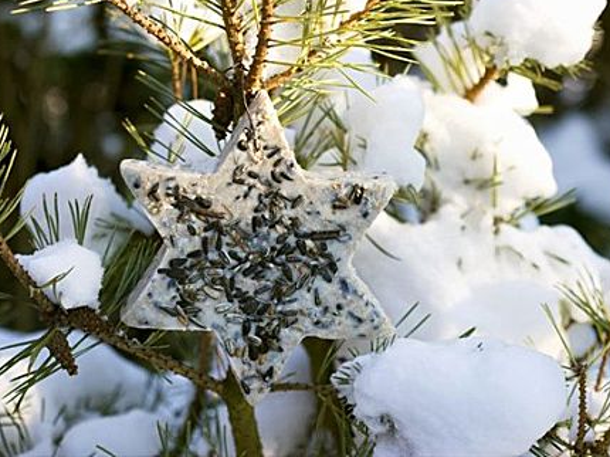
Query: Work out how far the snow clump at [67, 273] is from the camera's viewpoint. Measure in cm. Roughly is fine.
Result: 75 cm
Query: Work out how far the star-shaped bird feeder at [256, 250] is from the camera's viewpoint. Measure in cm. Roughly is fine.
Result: 77 cm
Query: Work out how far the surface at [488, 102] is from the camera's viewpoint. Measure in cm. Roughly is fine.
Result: 94 cm
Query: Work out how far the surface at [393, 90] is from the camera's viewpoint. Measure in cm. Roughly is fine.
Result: 86 cm
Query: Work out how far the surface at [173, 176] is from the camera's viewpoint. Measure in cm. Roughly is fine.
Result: 76 cm
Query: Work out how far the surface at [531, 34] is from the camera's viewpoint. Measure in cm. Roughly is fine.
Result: 86 cm
